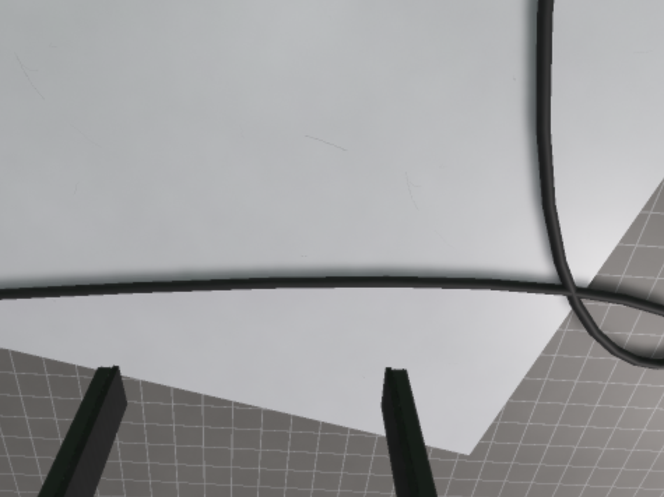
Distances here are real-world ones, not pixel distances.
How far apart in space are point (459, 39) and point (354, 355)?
17.5 cm

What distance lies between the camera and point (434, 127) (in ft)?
0.80

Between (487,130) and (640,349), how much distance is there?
17.0 cm

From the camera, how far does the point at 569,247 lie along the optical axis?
28.1 centimetres

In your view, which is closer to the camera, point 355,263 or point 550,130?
point 550,130

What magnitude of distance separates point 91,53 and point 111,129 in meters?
0.03

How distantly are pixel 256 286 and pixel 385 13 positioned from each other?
0.467 ft

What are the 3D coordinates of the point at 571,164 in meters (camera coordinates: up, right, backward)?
(0.040, 0.111, -0.258)

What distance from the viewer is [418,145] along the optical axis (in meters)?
0.25

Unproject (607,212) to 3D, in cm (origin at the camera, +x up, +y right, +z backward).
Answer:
(1.7, 13.4, -27.2)

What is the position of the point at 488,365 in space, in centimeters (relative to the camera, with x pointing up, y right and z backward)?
(-6.8, 9.0, -31.7)

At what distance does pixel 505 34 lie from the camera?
0.23 meters

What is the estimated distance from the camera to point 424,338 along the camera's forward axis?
0.30 metres

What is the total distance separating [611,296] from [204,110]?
22.8cm

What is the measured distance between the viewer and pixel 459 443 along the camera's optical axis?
0.35 m

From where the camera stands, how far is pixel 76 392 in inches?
12.37

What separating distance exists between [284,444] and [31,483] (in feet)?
0.59

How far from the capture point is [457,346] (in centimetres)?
30.9

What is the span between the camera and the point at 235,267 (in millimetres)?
275
